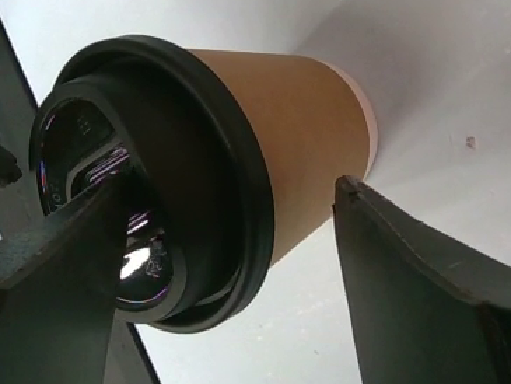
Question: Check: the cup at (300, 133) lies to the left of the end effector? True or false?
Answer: False

